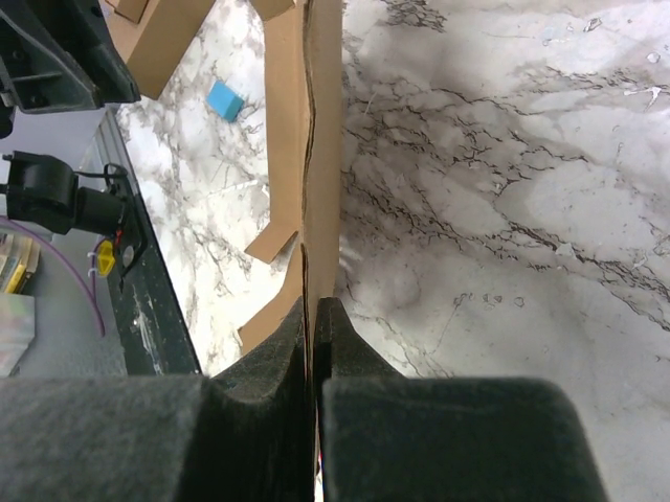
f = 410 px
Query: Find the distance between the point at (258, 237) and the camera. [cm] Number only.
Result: 39.2
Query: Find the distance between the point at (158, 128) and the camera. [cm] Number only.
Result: 61.2
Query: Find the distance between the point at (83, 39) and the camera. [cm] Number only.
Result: 29.9
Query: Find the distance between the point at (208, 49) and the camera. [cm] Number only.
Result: 55.5
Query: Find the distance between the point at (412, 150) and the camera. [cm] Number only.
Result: 30.2
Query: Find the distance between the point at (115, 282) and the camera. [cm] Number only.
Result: 59.7
